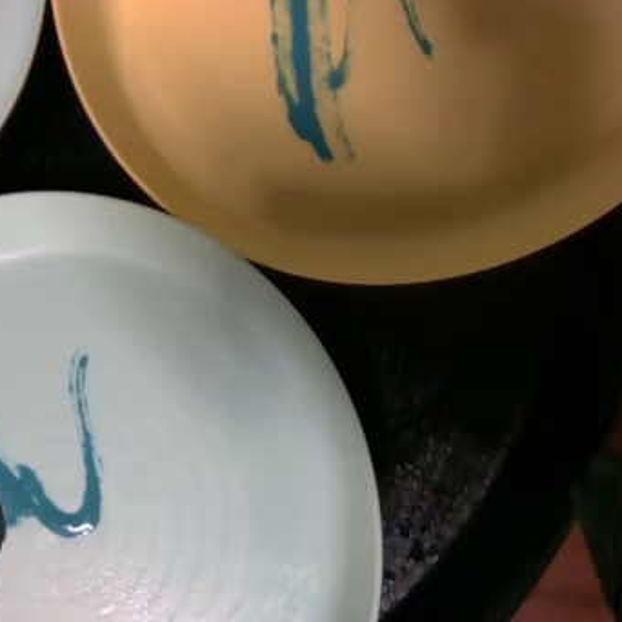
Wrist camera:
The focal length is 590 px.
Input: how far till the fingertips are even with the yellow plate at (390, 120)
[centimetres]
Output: 10.0
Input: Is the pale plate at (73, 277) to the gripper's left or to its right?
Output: left
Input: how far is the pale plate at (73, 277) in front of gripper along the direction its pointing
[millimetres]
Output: 90
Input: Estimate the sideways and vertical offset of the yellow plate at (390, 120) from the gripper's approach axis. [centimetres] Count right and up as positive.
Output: [+3.2, +4.6]
